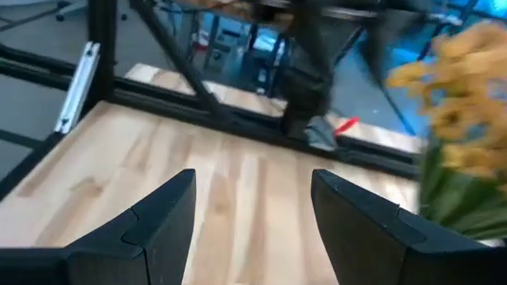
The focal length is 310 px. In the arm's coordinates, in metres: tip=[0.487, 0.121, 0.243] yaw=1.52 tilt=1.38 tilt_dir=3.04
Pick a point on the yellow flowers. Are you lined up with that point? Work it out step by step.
Yellow flowers: pixel (481, 97)
Going straight down, the gripper lands: below the picture
Error right in the picture: about 0.153 m
Error up in the picture: about 0.099 m
Picture right, in the arm's axes = (cos(yaw), sin(yaw)) = (cos(1.52), sin(1.52)) = (0.051, 0.999)
Picture up, in the arm's axes = (-sin(yaw), cos(yaw)) = (-0.999, 0.051)
Move = error right * picture right + error up * picture up = 0.153 * (0.051, 0.999) + 0.099 * (-0.999, 0.051) = (-0.091, 0.158) m
Goal = tip + move = (0.487, 0.121) + (-0.091, 0.158) = (0.396, 0.279) m
Length of the move = sqrt((-0.091)^2 + 0.158^2) = 0.182 m
Lined up (within 0.02 m)? 0.182 >= 0.02, so no
